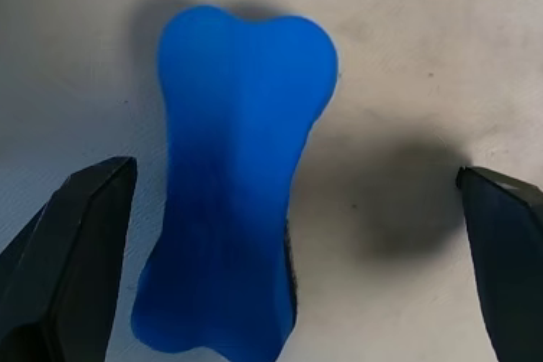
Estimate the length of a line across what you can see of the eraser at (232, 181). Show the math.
Physical size: about 7.8 cm
Opposite edges: (212, 349), (252, 20)
Size in pixels = sqrt((252 - 212)^2 + (349 - 20)^2) = 331 px
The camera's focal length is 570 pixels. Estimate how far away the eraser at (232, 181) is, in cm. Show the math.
Distance = focal length * physical size / size in pixels = 570 * 7.8 / 331 = 13.4 cm
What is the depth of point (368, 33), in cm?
14.0
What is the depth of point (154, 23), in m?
0.14
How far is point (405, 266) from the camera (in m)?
0.15
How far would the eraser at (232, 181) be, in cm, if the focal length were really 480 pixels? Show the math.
Distance = focal length * physical size / size in pixels = 480 * 7.8 / 331 = 11.3 cm
